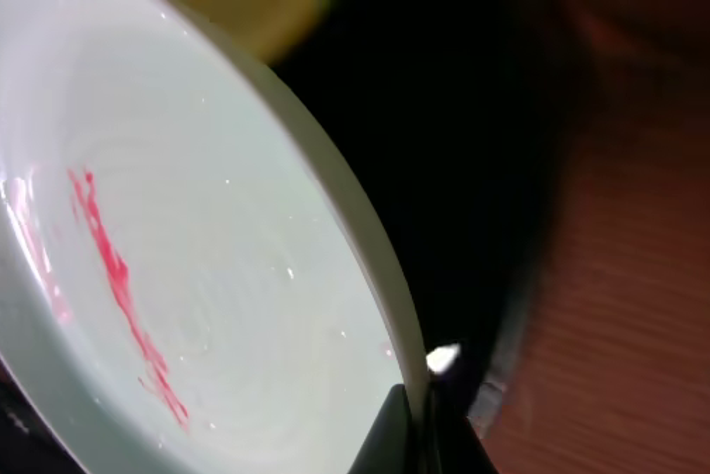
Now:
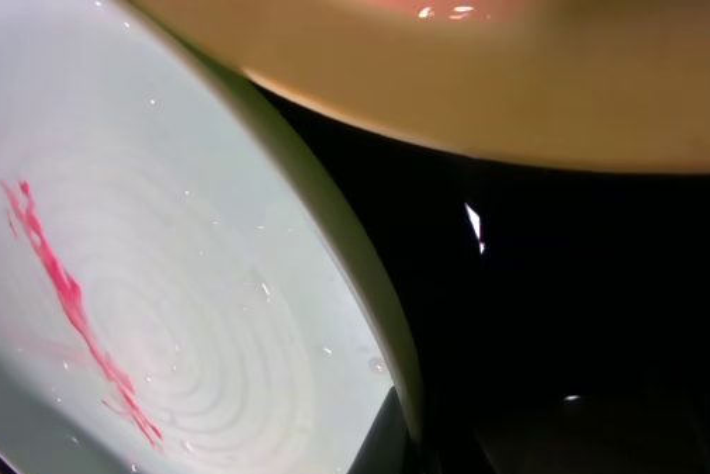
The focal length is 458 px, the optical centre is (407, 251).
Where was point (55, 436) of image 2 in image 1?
out of view
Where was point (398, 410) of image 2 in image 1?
on the gripper
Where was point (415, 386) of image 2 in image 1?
on the gripper
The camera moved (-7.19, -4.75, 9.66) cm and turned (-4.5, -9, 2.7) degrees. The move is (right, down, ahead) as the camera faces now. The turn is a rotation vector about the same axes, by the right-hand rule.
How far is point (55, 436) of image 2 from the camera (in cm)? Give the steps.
Same point in image 1: out of view, so can't triangulate
Depth by eye ≈ 16.9 cm
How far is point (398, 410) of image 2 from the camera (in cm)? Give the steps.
Same point in image 1: it moves with the camera, so can't triangulate
Depth by eye ≈ 7.9 cm
